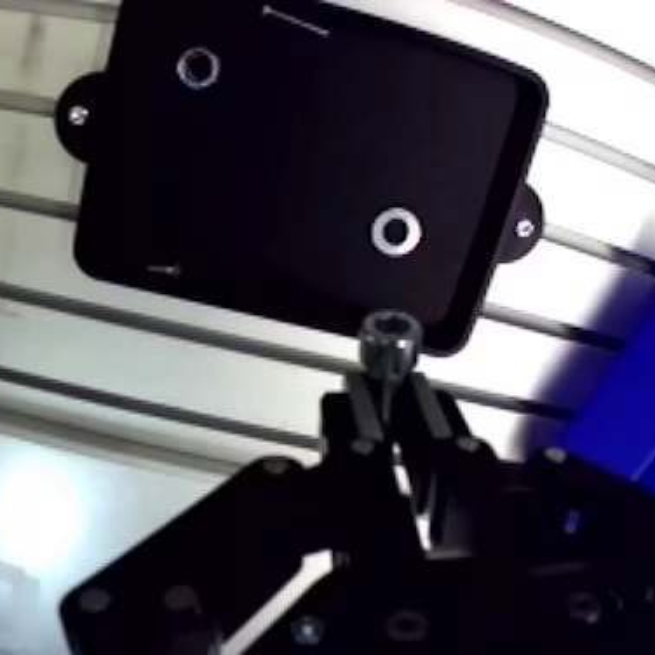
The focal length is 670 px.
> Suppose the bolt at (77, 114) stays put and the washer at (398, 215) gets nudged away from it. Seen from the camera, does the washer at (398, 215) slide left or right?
Right
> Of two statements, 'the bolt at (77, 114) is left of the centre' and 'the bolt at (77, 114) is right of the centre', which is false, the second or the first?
The second
